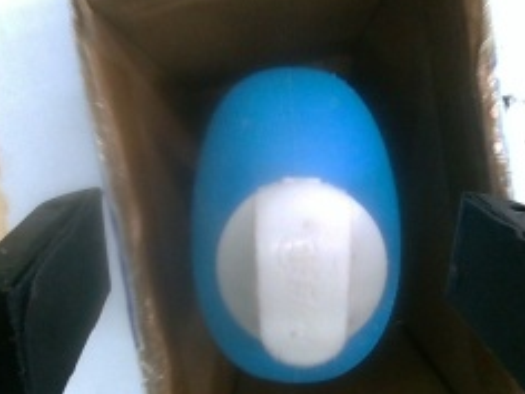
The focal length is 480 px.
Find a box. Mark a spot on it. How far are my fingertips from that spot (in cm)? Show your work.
Where the fingertips would meet: at (272, 235), depth: about 11.4 cm
Box: at (205, 7), depth: about 14.3 cm
Ahead = object depth - fingertip depth = 14.3 - 11.4 = 2.9 cm
Right of the fingertips: about -1.7 cm
Down from the fingertips: about -6.5 cm
Total distance = sqrt(ahead^2 + right^2 + down^2) = sqrt(2.9^2 + (-1.7)^2 + (-6.5)^2) = 7.3 cm
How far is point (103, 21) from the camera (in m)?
0.130
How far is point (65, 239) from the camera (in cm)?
8.3
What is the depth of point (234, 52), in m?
0.196
